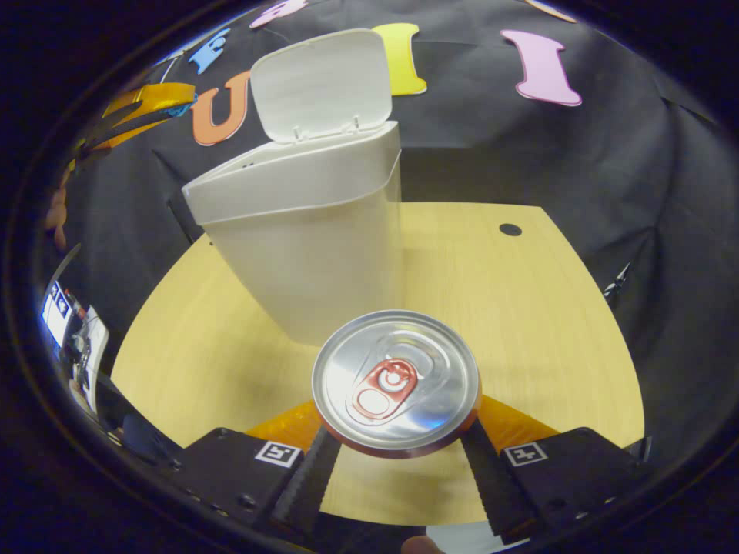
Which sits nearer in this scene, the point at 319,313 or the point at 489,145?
the point at 319,313

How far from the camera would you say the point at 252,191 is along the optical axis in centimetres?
15.9

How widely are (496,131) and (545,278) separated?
0.39m

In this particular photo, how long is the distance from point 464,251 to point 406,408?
417mm

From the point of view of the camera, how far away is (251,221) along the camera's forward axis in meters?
0.18

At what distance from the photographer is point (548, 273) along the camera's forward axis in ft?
1.21

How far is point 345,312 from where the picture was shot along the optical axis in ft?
0.88

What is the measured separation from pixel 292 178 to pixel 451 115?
50.3 centimetres

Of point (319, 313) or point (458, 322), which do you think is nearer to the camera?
point (319, 313)

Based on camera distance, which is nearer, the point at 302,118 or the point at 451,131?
the point at 302,118

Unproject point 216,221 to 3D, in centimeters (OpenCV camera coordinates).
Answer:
(-13.5, -5.9, 18.8)

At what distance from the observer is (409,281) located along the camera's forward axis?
0.42 m

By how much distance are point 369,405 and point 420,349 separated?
3.4cm

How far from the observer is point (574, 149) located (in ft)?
1.26

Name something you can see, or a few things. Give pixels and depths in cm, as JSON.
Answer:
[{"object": "pop can", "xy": [396, 383], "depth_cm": 9.1}, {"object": "bin", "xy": [309, 254], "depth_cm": 20.3}, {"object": "wooden desktop", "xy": [524, 323], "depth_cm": 30.8}]

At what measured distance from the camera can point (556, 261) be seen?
0.39 metres

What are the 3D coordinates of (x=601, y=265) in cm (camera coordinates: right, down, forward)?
(78.1, -7.6, 58.8)

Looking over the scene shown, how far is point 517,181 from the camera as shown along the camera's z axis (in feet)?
1.71
